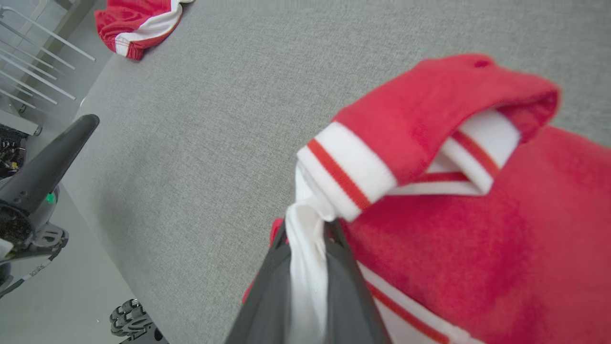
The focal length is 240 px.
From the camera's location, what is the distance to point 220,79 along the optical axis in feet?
0.769

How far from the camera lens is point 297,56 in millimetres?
198

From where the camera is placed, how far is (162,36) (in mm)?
317

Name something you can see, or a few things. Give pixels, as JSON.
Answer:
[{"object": "folded garment", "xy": [478, 230]}]

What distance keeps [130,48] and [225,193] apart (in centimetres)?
29.8

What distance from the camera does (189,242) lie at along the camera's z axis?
0.198 metres

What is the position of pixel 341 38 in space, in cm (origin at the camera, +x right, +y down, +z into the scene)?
(2.8, -12.1, 18.6)

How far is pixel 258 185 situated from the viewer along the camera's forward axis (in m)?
0.174

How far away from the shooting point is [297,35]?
208mm

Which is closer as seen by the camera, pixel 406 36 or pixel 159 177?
pixel 406 36

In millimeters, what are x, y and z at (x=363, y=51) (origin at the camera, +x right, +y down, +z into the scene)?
(43, -102, 173)

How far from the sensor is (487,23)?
0.142 meters

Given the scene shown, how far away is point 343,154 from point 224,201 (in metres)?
0.141

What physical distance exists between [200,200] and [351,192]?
0.168 meters

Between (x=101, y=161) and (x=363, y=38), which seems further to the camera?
(x=101, y=161)

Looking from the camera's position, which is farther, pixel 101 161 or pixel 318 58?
pixel 101 161

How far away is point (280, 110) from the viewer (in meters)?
0.186

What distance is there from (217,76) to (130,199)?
16.1 cm
